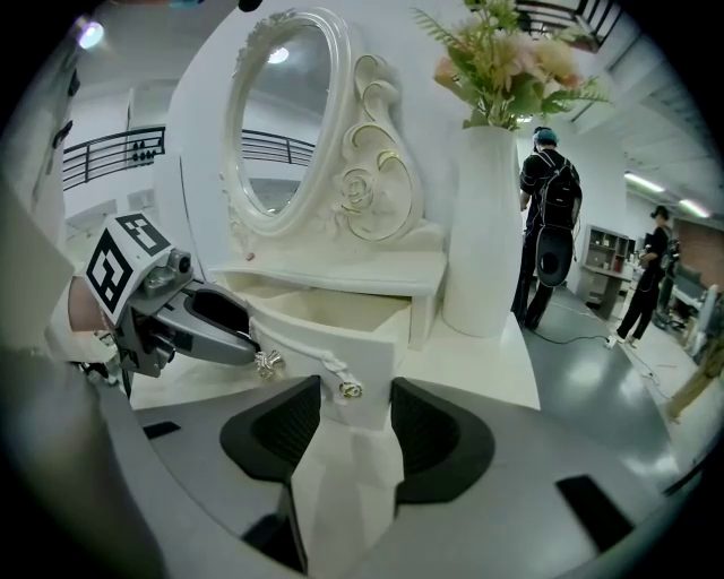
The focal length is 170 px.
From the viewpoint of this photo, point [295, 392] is 7.4 cm away.
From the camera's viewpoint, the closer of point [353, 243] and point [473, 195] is point [473, 195].
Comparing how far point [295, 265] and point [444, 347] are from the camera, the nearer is point [444, 347].
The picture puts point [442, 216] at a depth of 22.7 cm.
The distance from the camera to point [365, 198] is 22.5 cm.
